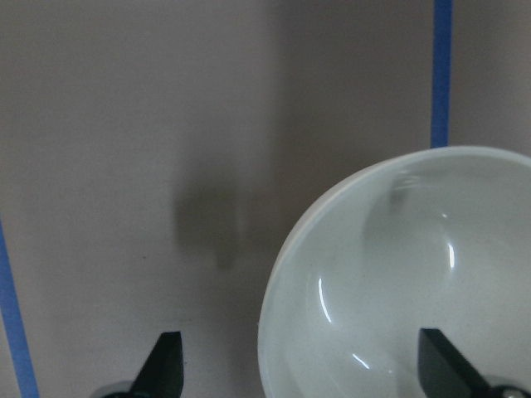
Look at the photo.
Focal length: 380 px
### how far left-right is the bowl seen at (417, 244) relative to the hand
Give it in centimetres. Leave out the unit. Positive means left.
-7.0

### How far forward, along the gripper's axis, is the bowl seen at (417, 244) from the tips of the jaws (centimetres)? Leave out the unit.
5.6

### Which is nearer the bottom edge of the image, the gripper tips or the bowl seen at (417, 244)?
the gripper tips

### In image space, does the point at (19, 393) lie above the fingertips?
no

